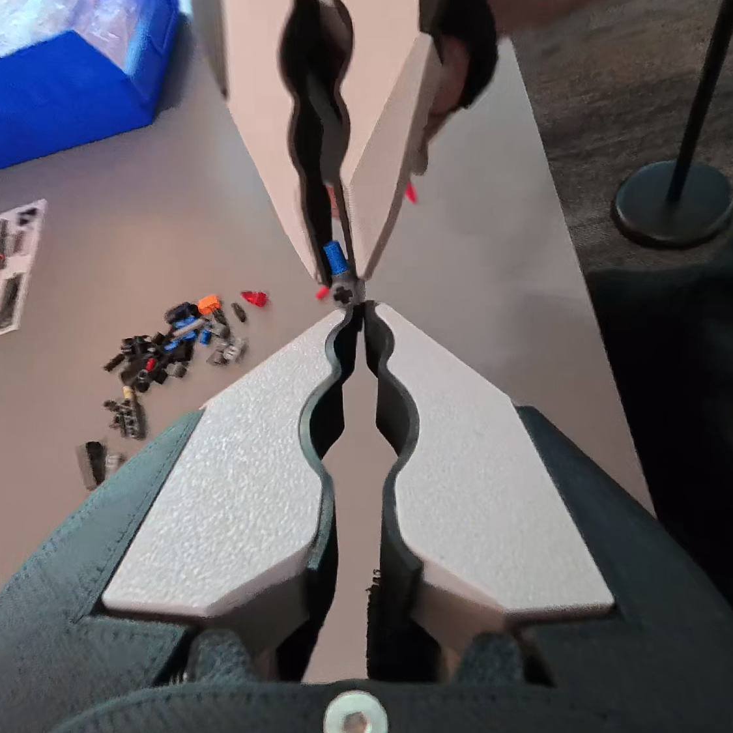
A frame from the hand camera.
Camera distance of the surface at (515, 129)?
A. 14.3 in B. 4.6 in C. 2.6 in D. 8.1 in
A
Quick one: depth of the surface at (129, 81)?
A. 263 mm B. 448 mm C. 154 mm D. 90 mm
B
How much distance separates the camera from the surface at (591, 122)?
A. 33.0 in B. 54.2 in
B
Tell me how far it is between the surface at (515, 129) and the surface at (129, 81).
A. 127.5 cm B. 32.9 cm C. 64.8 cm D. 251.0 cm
B
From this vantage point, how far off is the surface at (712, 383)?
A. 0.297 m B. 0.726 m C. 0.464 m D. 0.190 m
A
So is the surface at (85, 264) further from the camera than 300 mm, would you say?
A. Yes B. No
A
